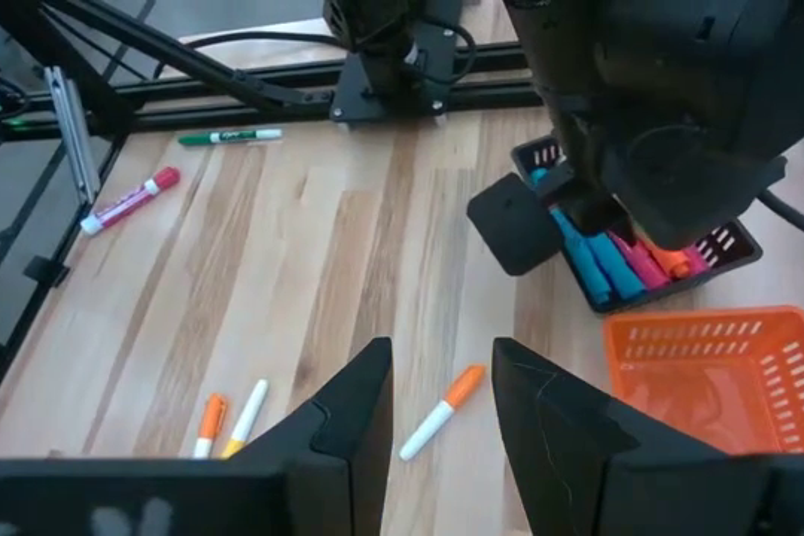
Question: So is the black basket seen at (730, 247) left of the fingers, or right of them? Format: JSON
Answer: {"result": "right"}

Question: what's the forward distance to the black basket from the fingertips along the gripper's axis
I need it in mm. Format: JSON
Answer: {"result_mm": 214}

